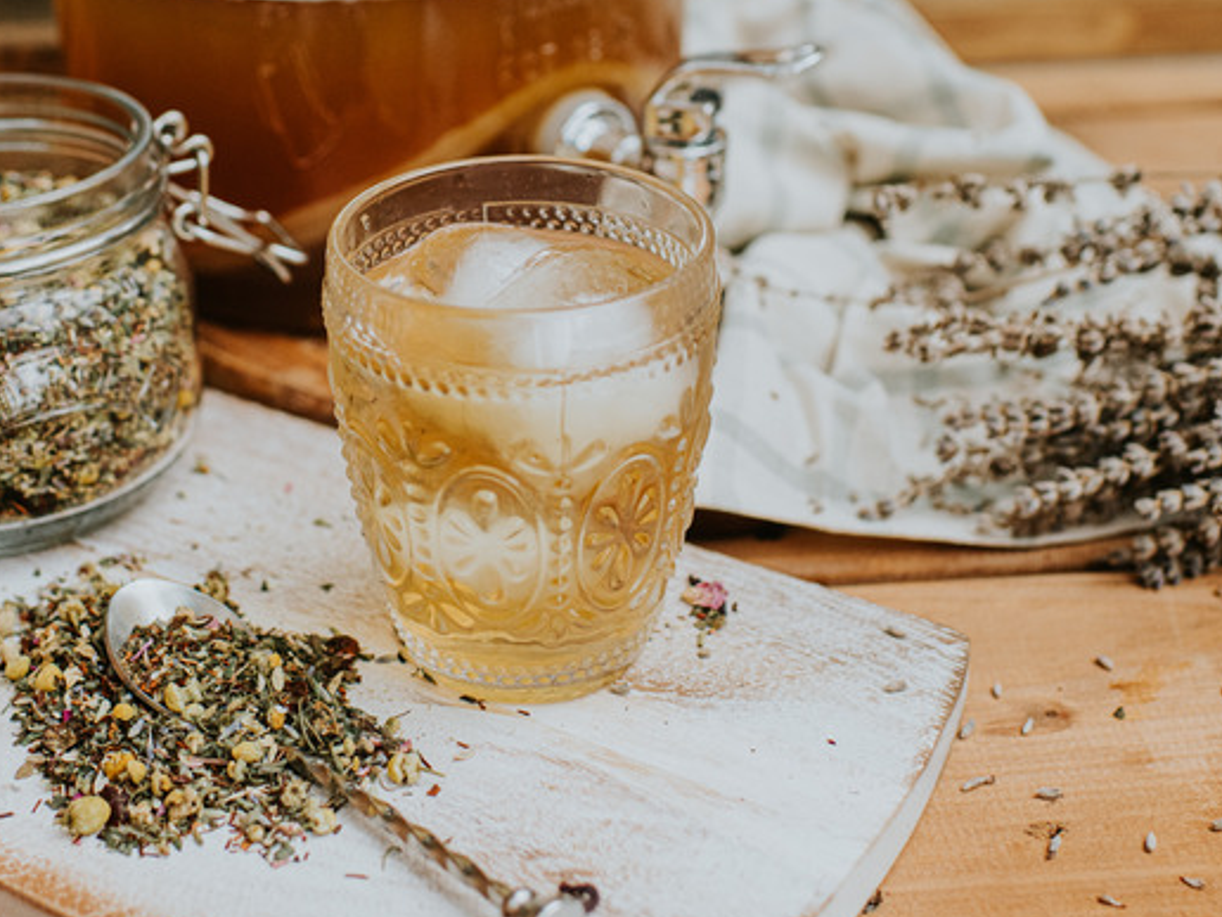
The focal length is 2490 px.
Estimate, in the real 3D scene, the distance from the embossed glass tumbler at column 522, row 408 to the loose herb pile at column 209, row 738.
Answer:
9.6cm or so.
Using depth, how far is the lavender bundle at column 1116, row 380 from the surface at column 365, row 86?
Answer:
I'd say 19.6cm.
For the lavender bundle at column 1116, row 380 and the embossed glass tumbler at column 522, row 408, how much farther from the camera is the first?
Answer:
Something like 11.1cm.
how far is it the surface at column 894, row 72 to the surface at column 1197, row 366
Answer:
Close to 17.6cm.
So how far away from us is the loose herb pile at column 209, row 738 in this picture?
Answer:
Close to 51.5cm.
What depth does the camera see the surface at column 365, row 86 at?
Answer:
61.5cm or so.
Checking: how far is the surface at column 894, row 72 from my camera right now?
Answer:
About 73.5cm.
